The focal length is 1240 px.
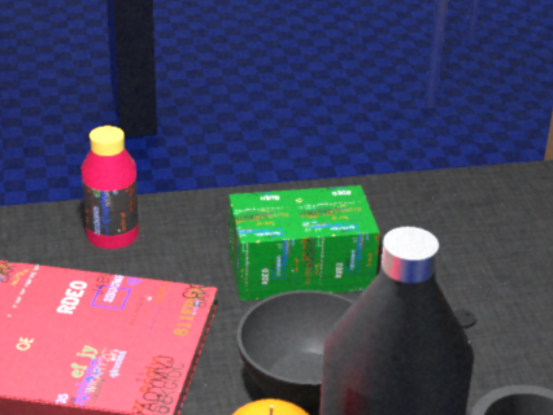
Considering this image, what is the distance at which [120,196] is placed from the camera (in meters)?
1.154

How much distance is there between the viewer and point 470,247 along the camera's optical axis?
120.2 centimetres

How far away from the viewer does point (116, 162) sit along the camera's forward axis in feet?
3.746

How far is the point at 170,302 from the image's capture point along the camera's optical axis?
1.087 meters

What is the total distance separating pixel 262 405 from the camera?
2.990 feet

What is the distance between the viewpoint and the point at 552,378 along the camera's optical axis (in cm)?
104.7

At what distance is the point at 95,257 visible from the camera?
1.173m

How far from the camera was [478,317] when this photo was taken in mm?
1113

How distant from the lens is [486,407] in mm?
946

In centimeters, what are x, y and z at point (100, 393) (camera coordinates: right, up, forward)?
(-13.9, -14.7, 99.1)

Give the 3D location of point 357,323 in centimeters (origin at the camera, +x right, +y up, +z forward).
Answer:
(4.6, -6.5, 69.4)
